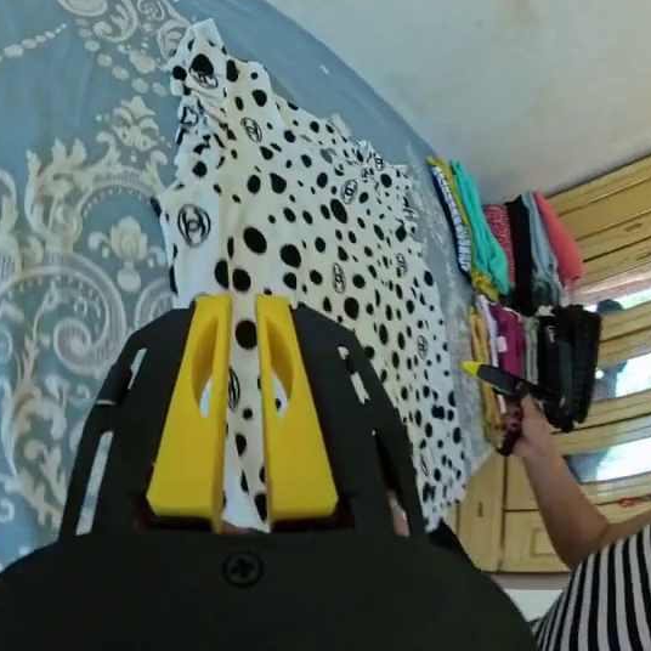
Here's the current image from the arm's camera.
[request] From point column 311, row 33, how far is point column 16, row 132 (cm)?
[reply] 87.6 cm
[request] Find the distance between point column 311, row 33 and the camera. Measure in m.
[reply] 0.736 m
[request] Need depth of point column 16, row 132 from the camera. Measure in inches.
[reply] 7.3 in
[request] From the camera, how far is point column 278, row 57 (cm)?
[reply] 56.3 cm
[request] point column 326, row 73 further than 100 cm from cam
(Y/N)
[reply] N
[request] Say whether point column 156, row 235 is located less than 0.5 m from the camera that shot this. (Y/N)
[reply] Y
